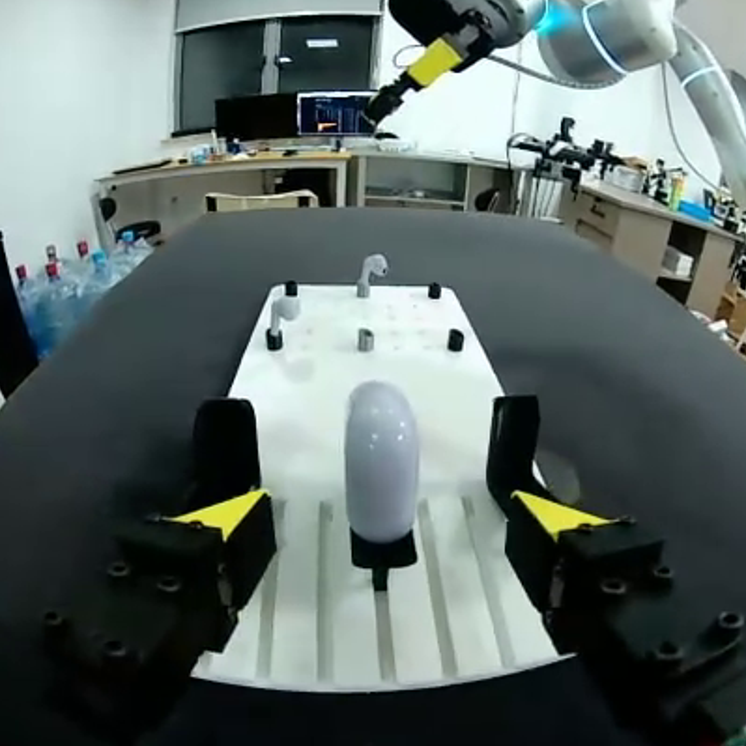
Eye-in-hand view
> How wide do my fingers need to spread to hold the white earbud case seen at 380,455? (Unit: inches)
0.9
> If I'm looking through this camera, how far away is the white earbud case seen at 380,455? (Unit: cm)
11.6
